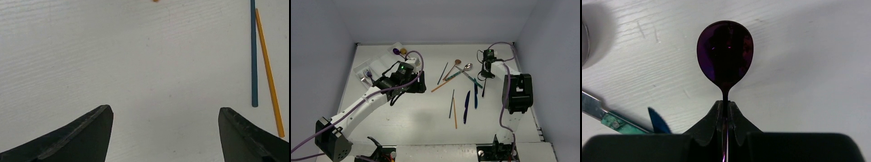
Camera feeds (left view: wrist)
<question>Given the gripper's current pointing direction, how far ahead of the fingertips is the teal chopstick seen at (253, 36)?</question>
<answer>18.6 cm.</answer>
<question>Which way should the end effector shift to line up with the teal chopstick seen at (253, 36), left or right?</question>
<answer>Right.</answer>
